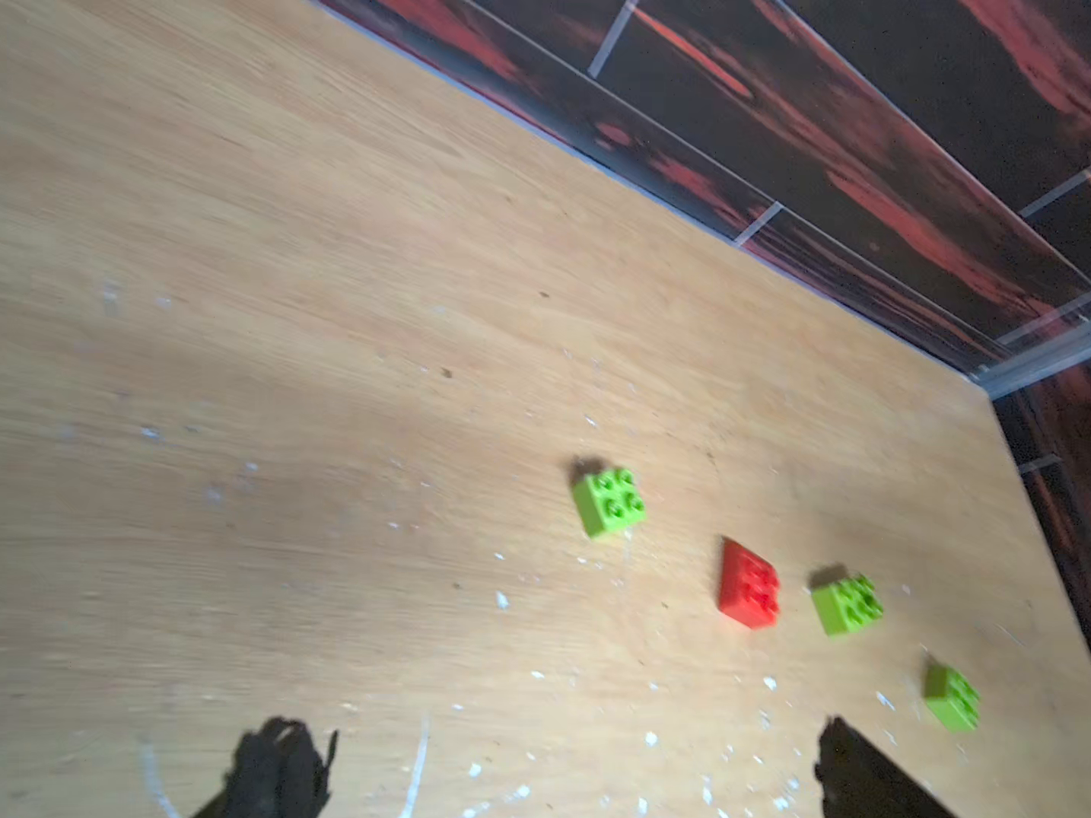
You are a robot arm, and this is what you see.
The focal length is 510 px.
if the fingers only open to 6 centimetres, is the lime green lego brick at (605, 496) narrow enough for them? yes
if the fingers only open to 6 centimetres, is the red plastic brick at (748, 578) narrow enough for them? yes
